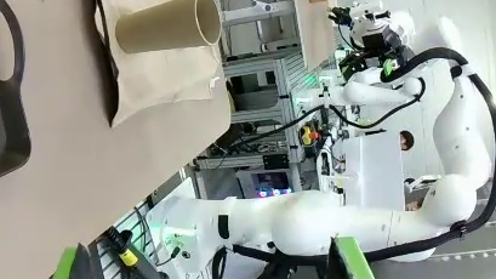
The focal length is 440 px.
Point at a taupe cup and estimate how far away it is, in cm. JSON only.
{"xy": [187, 22], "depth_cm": 63.7}
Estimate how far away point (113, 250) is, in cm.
84.5
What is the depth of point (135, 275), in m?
0.887
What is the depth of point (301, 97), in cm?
258.1
